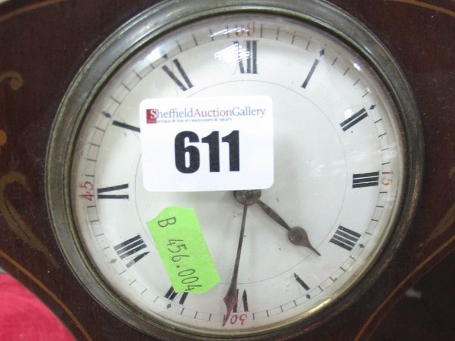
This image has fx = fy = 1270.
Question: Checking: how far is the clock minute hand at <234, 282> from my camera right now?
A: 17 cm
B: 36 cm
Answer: B

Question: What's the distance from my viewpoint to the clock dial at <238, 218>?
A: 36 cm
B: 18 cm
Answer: A

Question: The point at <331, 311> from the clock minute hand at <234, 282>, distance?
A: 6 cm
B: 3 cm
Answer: B

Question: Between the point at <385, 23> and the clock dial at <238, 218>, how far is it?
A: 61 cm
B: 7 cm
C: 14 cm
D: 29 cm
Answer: B

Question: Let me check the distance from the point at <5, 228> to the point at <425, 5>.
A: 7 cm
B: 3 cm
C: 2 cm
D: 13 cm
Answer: D

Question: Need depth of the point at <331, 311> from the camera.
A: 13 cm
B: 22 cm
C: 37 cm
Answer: C

